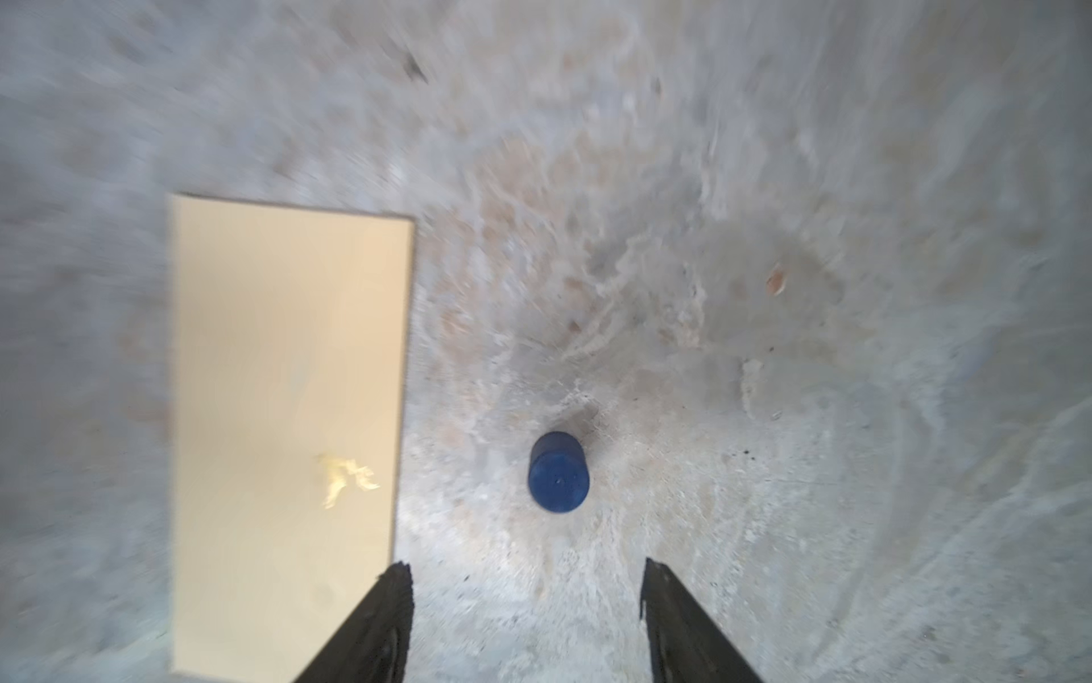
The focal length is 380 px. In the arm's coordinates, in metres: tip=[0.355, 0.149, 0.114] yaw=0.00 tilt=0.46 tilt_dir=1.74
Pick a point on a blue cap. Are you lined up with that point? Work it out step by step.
Blue cap: pixel (559, 472)
Spot straight below the gripper: (534, 502)
Gap right in the picture ~ 0.010 m
Gap up in the picture ~ 0.012 m
Picture right, in the arm's axes = (cos(yaw), sin(yaw)) = (cos(0.00), sin(0.00)) = (1.000, 0.000)
Picture up, in the arm's axes = (-sin(yaw), cos(yaw)) = (0.000, 1.000)
Move = gap right * picture right + gap up * picture up = 0.010 * (1.000, 0.000) + 0.012 * (0.000, 1.000) = (0.010, 0.012) m
Target = tip + move = (0.355, 0.149) + (0.010, 0.012) = (0.365, 0.161) m
Length of the move = sqrt(0.010**2 + 0.012**2) = 0.016 m
Lined up (within 0.02 m)? 0.016 < 0.02, so yes
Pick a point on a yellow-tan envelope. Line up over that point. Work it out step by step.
Yellow-tan envelope: pixel (283, 353)
Spot straight below the gripper: (534, 502)
Gap right in the picture ~ -0.116 m
Gap up in the picture ~ 0.057 m
Picture right, in the arm's axes = (cos(yaw), sin(yaw)) = (cos(0.00), sin(0.00)) = (1.000, 0.000)
Picture up, in the arm's axes = (-sin(yaw), cos(yaw)) = (0.000, 1.000)
Move = gap right * picture right + gap up * picture up = -0.116 * (1.000, 0.000) + 0.057 * (0.000, 1.000) = (-0.116, 0.057) m
Target = tip + move = (0.355, 0.149) + (-0.116, 0.057) = (0.239, 0.206) m
Length of the move = sqrt((-0.116)**2 + 0.057**2) = 0.129 m
Lined up to begin with (within 0.02 m)? 0.129 >= 0.02, so no
